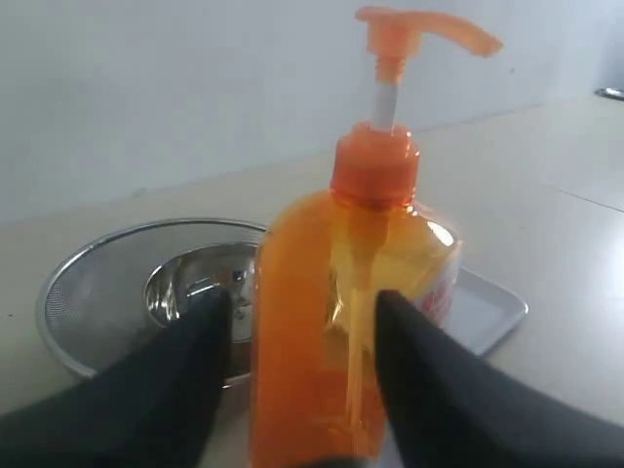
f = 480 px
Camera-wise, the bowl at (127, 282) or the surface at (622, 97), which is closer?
bowl at (127, 282)

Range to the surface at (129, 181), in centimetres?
66.2

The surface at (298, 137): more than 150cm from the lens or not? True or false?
False.

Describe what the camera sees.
An orange see-through pump bottle stands in the foreground on a pale surface, between two dark, blurry gripper fingers. Behind it are a mesh strainer, a shiny metal bowl and a light grey tray. A plain pale wall is in the background.

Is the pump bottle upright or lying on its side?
Upright

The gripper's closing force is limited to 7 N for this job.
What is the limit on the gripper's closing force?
The closing force is limited to 7 N.

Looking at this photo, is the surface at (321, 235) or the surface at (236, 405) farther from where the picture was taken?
surface at (236, 405)

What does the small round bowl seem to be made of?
Shiny metal

